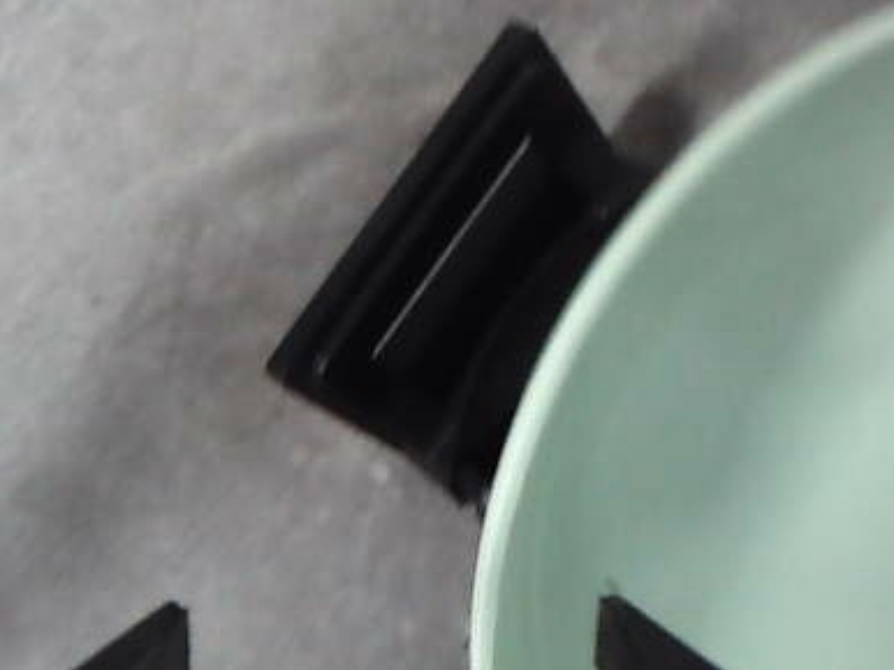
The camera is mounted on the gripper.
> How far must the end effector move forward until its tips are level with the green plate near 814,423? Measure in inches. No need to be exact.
About 3 inches
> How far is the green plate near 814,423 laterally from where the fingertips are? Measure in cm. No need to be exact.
8 centimeters right
